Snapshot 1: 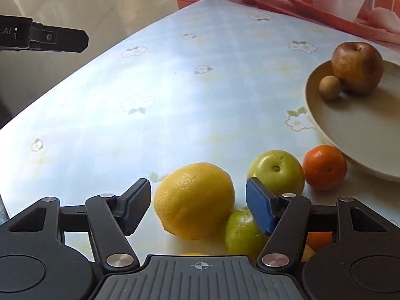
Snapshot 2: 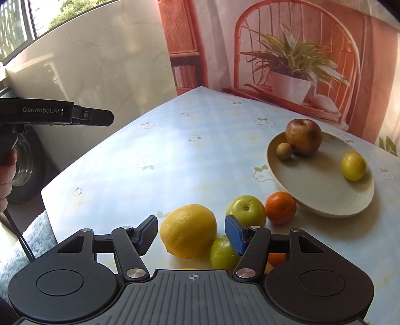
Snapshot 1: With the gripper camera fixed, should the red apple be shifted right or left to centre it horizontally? left
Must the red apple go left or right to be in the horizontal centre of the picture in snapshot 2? left
